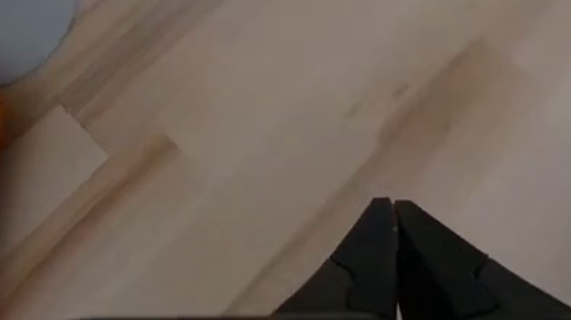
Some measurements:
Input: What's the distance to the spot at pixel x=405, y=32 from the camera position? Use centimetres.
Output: That's 23.1 cm.
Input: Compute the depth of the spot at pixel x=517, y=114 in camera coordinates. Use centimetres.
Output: I'd say 21.1 cm.
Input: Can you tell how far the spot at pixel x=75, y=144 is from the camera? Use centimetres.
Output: 24.7 cm.
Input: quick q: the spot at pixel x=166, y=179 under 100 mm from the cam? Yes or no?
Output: No.
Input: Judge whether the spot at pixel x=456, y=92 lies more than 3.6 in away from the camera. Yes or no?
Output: Yes.
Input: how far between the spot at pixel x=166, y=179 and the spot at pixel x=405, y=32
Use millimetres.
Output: That's roughly 137 mm.
